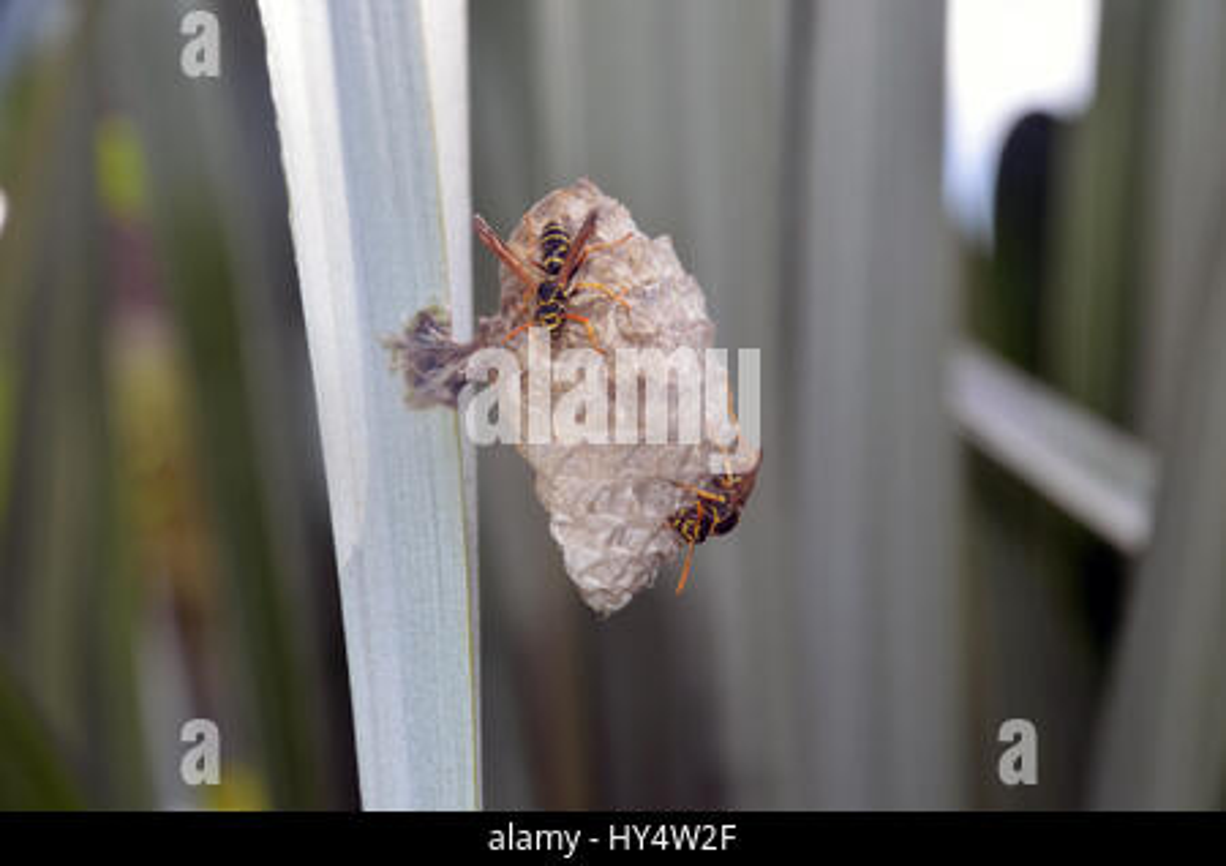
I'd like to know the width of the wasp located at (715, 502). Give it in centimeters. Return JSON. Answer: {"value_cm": 0.9}
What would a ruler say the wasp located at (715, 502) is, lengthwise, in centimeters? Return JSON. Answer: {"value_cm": 2.5}
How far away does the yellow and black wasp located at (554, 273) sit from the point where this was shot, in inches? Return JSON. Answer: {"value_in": 6.4}
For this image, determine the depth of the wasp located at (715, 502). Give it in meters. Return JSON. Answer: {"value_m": 0.170}
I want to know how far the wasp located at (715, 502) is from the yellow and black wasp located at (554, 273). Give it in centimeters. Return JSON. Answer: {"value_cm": 3.4}
